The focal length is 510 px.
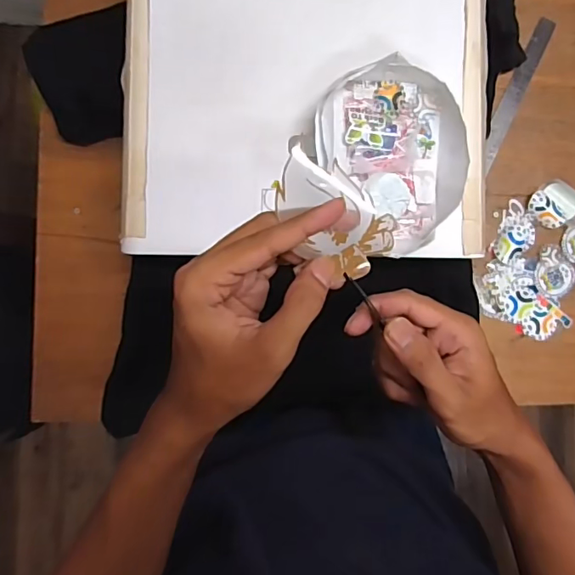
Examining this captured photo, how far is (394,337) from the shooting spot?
0.31 m

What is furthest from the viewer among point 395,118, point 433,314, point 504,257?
point 504,257

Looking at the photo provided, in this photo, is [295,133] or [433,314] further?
[295,133]

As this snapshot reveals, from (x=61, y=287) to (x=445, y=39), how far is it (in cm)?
58.3

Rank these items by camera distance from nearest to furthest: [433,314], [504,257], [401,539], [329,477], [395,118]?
[433,314], [401,539], [329,477], [395,118], [504,257]

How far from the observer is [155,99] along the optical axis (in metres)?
0.56

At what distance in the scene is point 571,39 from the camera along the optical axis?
2.379 feet

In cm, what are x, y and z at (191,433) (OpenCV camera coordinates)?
(-5.2, 8.1, 30.2)

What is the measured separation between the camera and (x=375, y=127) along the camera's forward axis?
535mm

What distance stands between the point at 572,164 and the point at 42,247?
2.500 feet

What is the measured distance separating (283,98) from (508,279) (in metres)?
0.41

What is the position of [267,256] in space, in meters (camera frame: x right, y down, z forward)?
(-0.009, -0.017, 0.283)

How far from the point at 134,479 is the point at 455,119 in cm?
43.8

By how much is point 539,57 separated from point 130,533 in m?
0.79

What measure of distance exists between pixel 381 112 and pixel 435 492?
1.257 ft

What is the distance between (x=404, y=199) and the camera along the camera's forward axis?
1.795ft

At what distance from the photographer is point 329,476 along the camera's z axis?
45.5 cm

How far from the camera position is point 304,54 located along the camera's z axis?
0.56 metres

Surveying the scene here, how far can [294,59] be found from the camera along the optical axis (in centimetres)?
56.2

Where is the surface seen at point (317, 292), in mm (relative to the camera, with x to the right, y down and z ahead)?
(18, 2, 284)

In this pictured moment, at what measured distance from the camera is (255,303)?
0.33 meters

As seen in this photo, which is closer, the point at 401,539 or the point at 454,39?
the point at 401,539

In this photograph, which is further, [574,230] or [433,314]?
[574,230]
